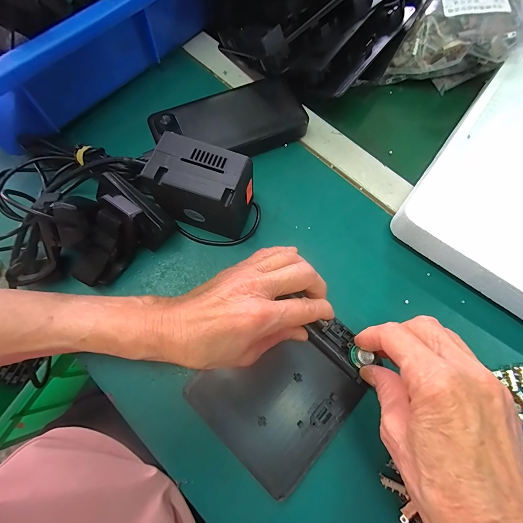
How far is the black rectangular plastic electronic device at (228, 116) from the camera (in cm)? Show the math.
Endpoints: (156, 142), (296, 99)
Real size ≈ 15.5 cm
Apparent size = √((296 - 156)² + (142 - 99)²) = 146 px
Focal length ≈ 280 px
Distance from the camera = focal length · real size / apparent size = 280 · 15.5 / 146 = 29.7 cm
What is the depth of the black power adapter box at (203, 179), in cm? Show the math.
Endpoints: (142, 168), (251, 205)
Real size ≈ 10.0 cm
Apparent size = √((251 - 142)² + (205 - 168)²) = 115 px
Distance from the camera = focal length · real size / apparent size = 280 · 10.0 / 115 = 24.3 cm
